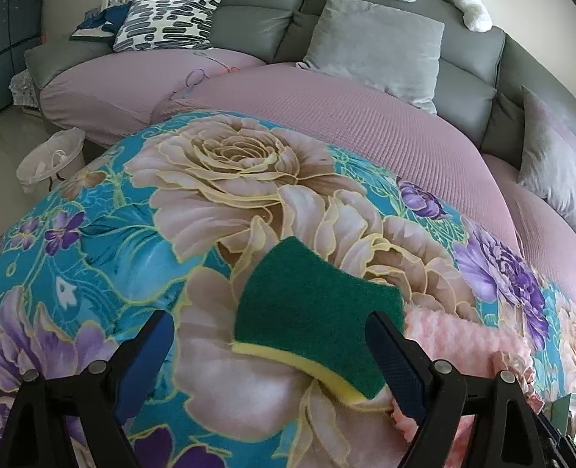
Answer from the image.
| nearer of the spot at pixel 267,234 and the spot at pixel 78,326 | The spot at pixel 78,326. |
| closer: the spot at pixel 339,196 or the spot at pixel 90,205 | The spot at pixel 90,205. |
| sensor-to-spot at pixel 337,280 distance | 15 centimetres. |
| camera range to the spot at pixel 438,260 | 23 centimetres. |
| depth to the spot at pixel 310,82 | 52 centimetres. |
| d(the spot at pixel 267,234, the spot at pixel 90,205) | 16 centimetres. |
